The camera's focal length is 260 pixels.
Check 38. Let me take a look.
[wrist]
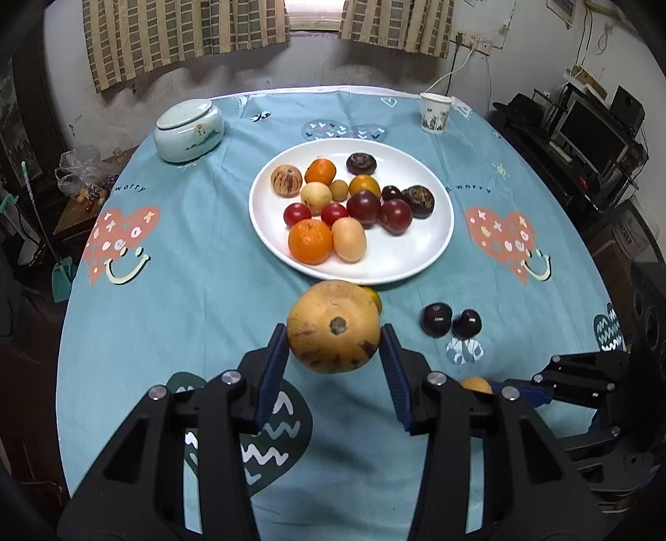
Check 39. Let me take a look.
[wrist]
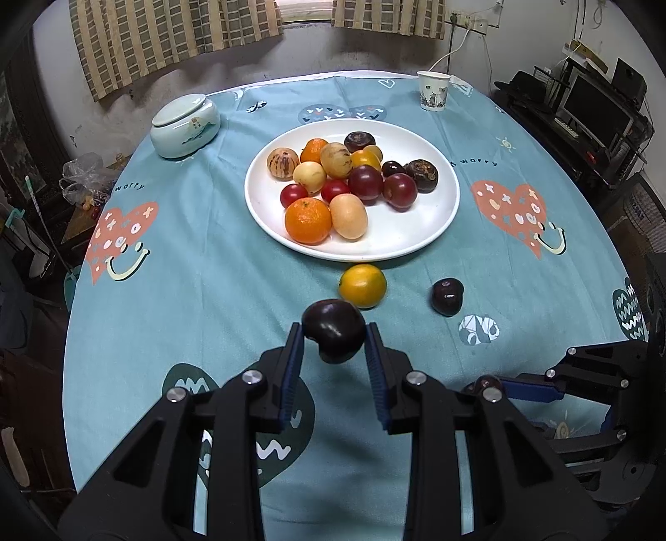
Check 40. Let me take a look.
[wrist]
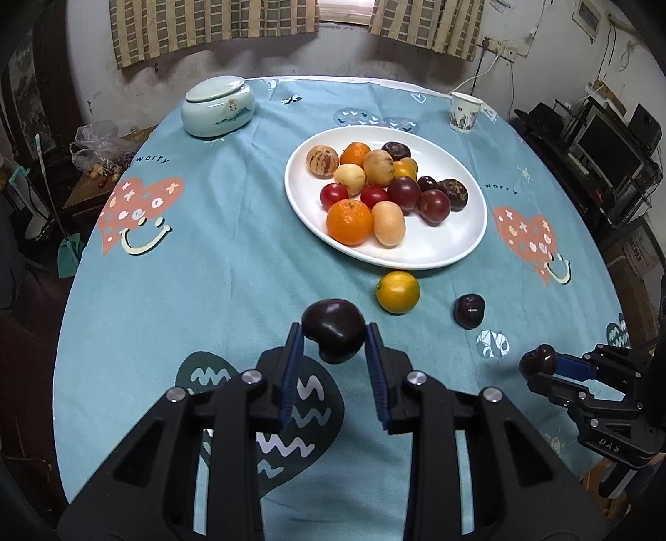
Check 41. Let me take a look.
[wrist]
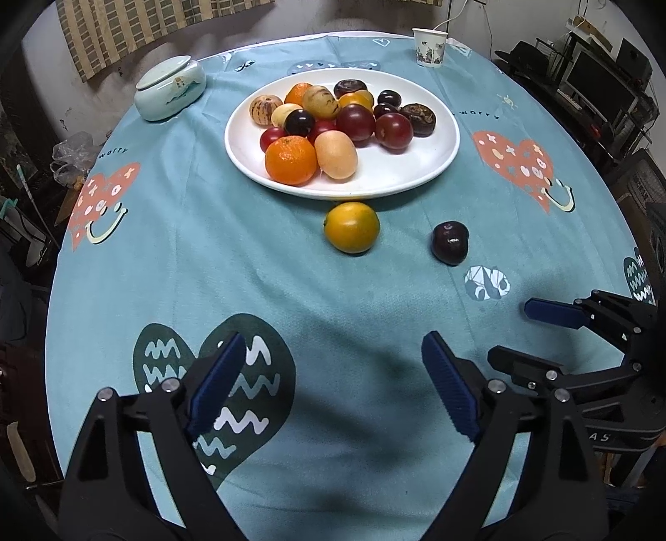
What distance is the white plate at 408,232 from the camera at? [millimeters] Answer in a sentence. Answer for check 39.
The estimated depth of the white plate at 408,232 from the camera is 265 mm.
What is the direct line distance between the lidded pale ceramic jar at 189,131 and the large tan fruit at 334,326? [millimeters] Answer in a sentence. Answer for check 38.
Measured in 3D, the distance from the lidded pale ceramic jar at 189,131 to the large tan fruit at 334,326 is 403 mm.
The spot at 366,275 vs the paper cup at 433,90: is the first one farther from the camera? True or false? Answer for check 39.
False
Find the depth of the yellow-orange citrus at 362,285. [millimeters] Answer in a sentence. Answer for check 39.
The picture puts the yellow-orange citrus at 362,285 at a depth of 209 mm.
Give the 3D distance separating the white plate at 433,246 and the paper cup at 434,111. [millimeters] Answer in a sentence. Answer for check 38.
From the white plate at 433,246 to the paper cup at 434,111 it is 343 mm.
